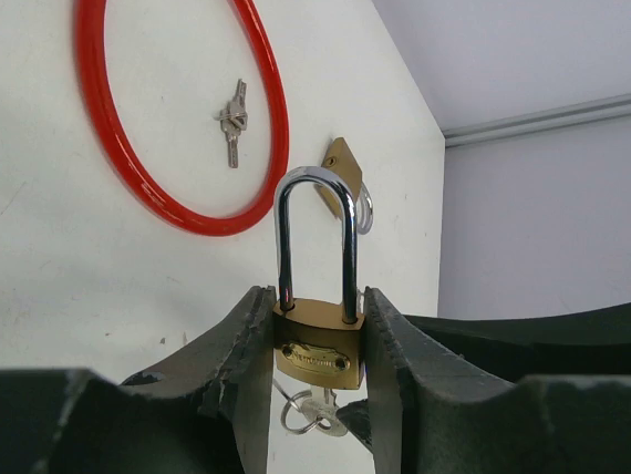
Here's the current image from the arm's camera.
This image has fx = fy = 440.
Tell me how far into the scene the spot at (264, 358) sits, measured from the camera.
a) 0.063 m b) 0.113 m
=> b)
Depth-wise, the spot at (178, 131) or the spot at (220, 467): which comes first?
a) the spot at (220, 467) b) the spot at (178, 131)
=> a)
Say which is more distant from the camera: the spot at (259, 267) or the spot at (497, 80).
a) the spot at (497, 80) b) the spot at (259, 267)
=> a)
Which is farther away in this picture, the spot at (85, 347) or the spot at (233, 258)?
a) the spot at (233, 258) b) the spot at (85, 347)
=> a)
Find the distance between the spot at (233, 258) and the spot at (264, 358).
a) 0.042 m b) 0.091 m c) 0.199 m
=> c)
Could you tell me how far apart the spot at (259, 267) and the spot at (497, 80) really are?
a) 0.376 m b) 0.560 m
=> b)
